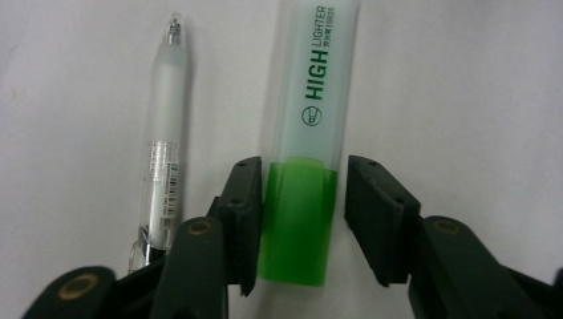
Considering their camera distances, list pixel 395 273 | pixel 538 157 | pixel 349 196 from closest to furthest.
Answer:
pixel 395 273 < pixel 349 196 < pixel 538 157

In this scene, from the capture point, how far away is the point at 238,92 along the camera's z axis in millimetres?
118

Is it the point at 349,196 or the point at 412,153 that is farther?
the point at 412,153

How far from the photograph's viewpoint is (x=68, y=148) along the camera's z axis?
0.12 m

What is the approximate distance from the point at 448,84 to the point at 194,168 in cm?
10.8

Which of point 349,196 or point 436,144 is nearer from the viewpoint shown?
point 349,196

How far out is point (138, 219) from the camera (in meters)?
0.11

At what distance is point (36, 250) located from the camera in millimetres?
108

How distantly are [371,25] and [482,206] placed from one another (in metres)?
0.09

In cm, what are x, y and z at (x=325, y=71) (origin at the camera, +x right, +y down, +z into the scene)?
(1.7, -3.2, 10.5)

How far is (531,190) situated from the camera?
0.361 ft

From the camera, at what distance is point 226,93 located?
118 millimetres

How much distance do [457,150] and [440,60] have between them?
0.04m

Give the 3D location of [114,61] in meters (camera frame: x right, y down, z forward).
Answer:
(-0.070, -0.041, 0.120)

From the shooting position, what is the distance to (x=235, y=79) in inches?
4.67

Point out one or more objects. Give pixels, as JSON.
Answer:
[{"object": "clear pen", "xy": [161, 145]}]

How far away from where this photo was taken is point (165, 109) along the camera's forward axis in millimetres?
109

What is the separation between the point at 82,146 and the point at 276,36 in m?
0.09
